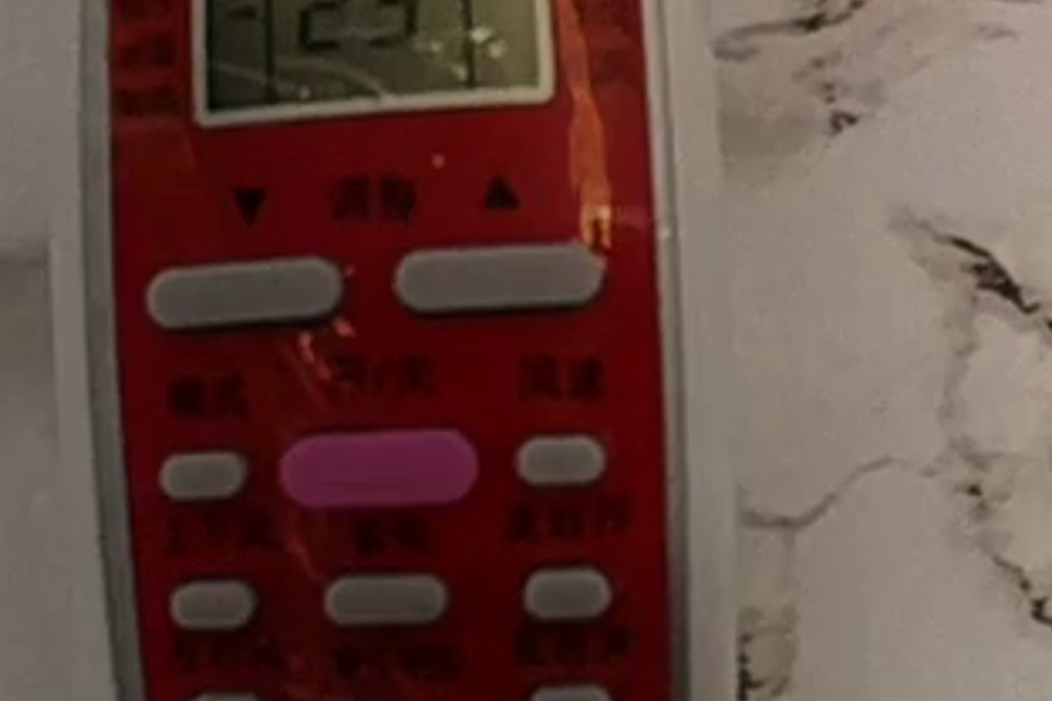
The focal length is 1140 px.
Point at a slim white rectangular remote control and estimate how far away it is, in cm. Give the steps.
Pixel: (396, 348)
Endpoints: (70, 453), (723, 423)
Apparent span = sqrt((723 - 70)^2 + (453 - 423)^2) = 654 px
True span: about 5.0 cm
Distance = focal length * true span / apparent span = 1140 * 5.0 / 654 = 8.7 cm
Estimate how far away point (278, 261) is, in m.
0.081
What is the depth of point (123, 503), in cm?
8.5
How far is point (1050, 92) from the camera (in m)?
0.095
